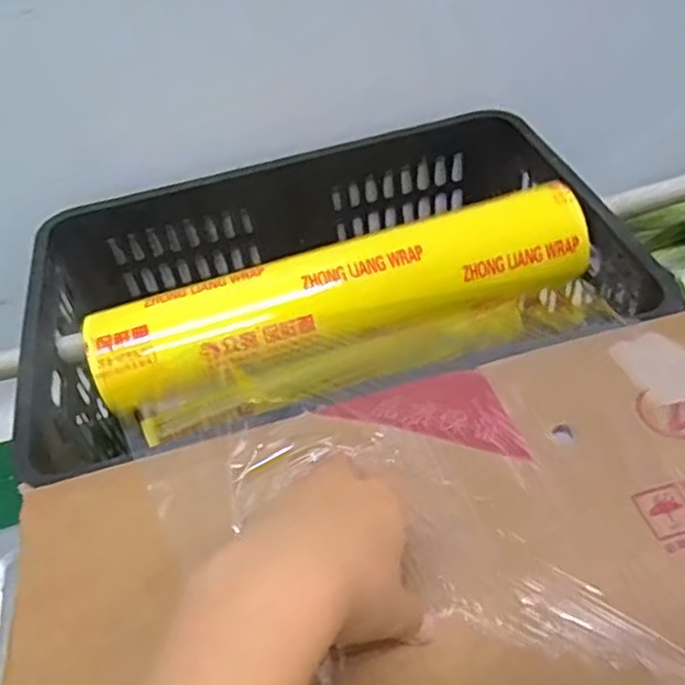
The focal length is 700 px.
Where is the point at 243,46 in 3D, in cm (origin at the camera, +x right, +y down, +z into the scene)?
(-11.7, -35.0, 83.0)

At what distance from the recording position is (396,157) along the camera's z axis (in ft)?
2.433

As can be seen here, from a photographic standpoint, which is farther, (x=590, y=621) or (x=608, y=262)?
(x=608, y=262)

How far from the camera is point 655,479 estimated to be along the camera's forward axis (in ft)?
1.281

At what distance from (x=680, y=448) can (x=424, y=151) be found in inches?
17.42

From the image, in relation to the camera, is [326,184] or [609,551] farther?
[326,184]

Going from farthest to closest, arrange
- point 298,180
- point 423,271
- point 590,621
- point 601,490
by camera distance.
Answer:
1. point 298,180
2. point 423,271
3. point 601,490
4. point 590,621

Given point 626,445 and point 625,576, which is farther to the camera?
point 626,445

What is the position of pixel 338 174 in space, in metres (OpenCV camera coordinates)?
(-0.005, -0.178, 0.741)

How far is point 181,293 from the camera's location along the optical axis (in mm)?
590

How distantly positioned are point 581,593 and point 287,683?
0.199 metres

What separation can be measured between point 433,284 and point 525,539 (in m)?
0.266

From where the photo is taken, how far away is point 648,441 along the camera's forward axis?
0.410 meters

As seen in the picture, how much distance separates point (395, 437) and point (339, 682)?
0.146 m

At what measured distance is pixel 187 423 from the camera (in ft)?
2.227

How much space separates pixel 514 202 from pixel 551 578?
0.351 metres

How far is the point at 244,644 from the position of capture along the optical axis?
0.703 feet

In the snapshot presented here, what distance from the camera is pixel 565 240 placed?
0.599m

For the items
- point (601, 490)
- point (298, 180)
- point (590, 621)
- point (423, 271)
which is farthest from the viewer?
point (298, 180)

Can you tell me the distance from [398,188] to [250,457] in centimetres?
43.3

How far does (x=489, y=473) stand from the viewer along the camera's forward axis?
1.323 ft

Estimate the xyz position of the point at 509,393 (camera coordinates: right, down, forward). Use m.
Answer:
(0.105, 0.032, 0.442)

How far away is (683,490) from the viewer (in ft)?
1.262
